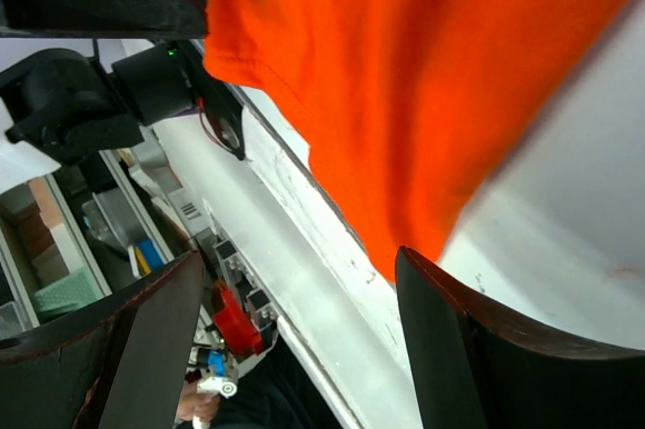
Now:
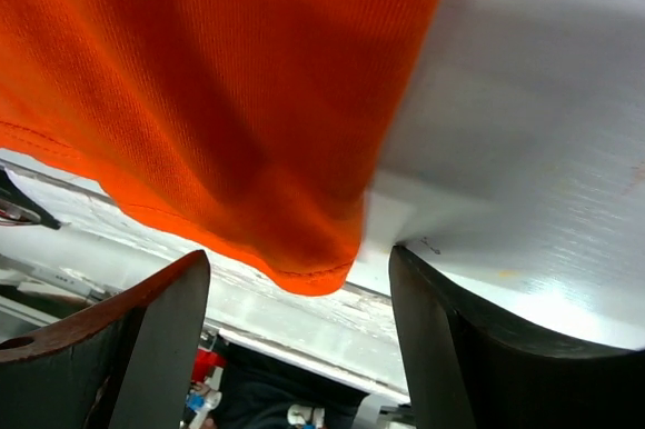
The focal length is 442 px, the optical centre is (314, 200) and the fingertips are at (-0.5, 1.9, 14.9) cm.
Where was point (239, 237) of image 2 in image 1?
[368, 211]
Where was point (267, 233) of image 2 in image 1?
[384, 214]
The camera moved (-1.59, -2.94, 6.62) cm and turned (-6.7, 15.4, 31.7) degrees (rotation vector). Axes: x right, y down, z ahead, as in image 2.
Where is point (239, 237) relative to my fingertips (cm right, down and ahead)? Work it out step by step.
Match in image 1: (368, 211)
Lens distortion: small
With the camera's turn undone = (368, 211) rotated by (6.7, -15.4, -31.7) degrees = (238, 164)
Disparity in y = 164 - 237 = -73 px
Pixels from centre = 164 - 200 = -36 px
Depth = (focal length × move down - pixels from centre × move ahead) / disparity = (442 × (-2.94) - (-36) × 6.62) / (-73) = (-1299.48 - (-238.32)) / (-73) = -1061.16 / (-73) = 14.5 cm
Right of the camera = (x - centre x) × depth / focal length = (239 - 314) × 14.5 / 442 = -2.5 cm
Down from the camera = (y - centre y) × depth / focal length = (237 - 200) × 14.5 / 442 = 1.2 cm
Offset = (right, down, depth) - fingertips = (-2.5, 1.2, 14.5) - (-0.5, 1.9, 14.9) = (-2.0, -0.7, -0.4) cm
Would the fingertips close on that exact spot? yes
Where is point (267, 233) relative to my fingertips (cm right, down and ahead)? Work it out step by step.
Match in image 1: (384, 214)
Lens distortion: small
With the camera's turn undone = (384, 214) rotated by (6.7, -15.4, -31.7) degrees = (253, 158)
Disparity in y = 158 - 233 = -75 px
Pixels from centre = 158 - 200 = -42 px
Depth = (focal length × move down - pixels from centre × move ahead) / disparity = (442 × (-2.94) - (-42) × 6.62) / (-75) = (-1299.48 - (-278.04)) / (-75) = -1021.44 / (-75) = 13.6 cm
Right of the camera = (x - centre x) × depth / focal length = (267 - 314) × 13.6 / 442 = -1.4 cm
Down from the camera = (y - centre y) × depth / focal length = (233 - 200) × 13.6 / 442 = 1.0 cm
Offset = (right, down, depth) - fingertips = (-1.4, 1.0, 13.6) - (-0.5, 1.9, 14.9) = (-0.9, -0.9, -1.3) cm
Would the fingertips close on that exact spot? maybe
